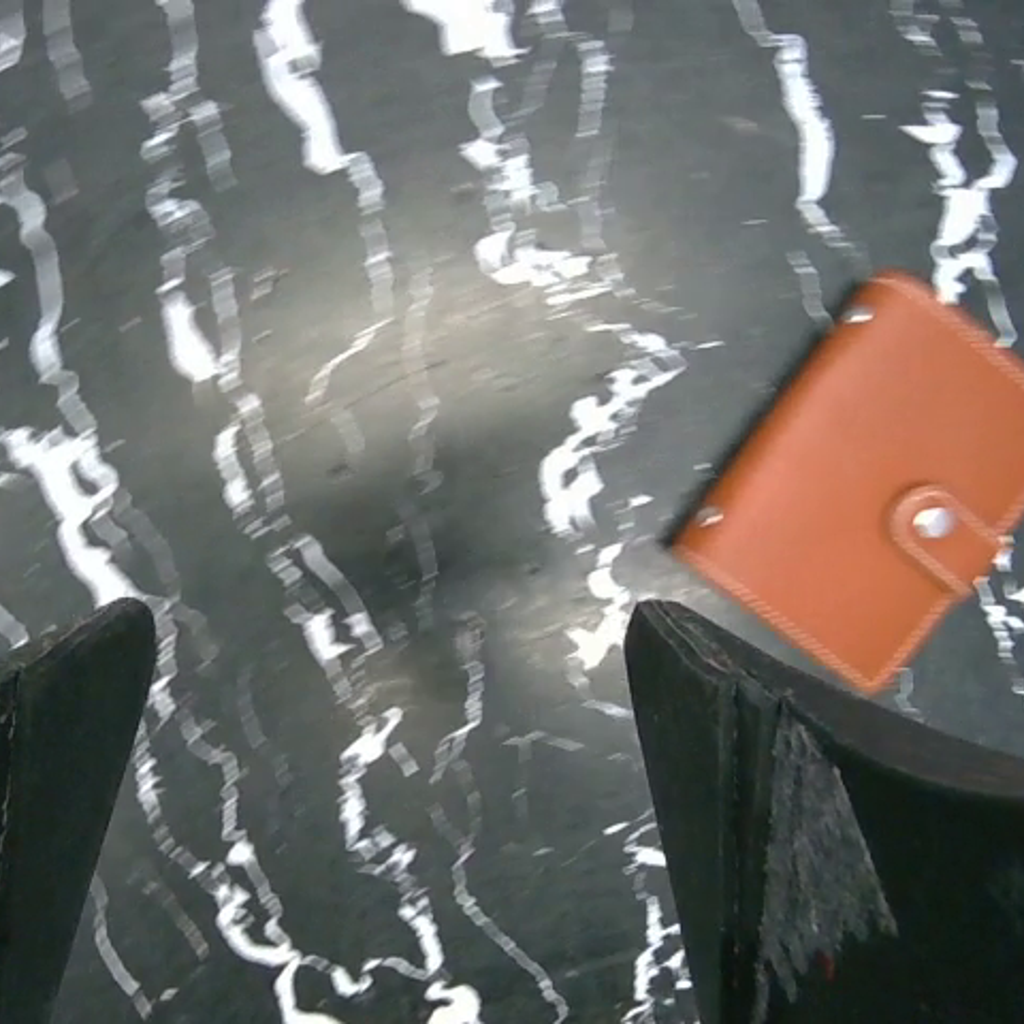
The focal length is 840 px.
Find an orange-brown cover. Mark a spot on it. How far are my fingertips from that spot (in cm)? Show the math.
Where the fingertips would meet: pixel (388, 614), depth ≈ 14.9 cm
Orange-brown cover: pixel (875, 496), depth ≈ 24.6 cm
Ahead = object depth - fingertip depth = 24.6 - 14.9 = 9.7 cm
Right of the fingertips ≈ 13.8 cm
Down from the fingertips ≈ -2.4 cm
Straight-line distance = √(ahead² + right² + down²) = √(9.7² + 13.8² + (-2.4)²) = 17.0 cm
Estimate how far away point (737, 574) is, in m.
0.25
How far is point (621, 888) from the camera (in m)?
0.28
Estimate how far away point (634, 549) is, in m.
0.27
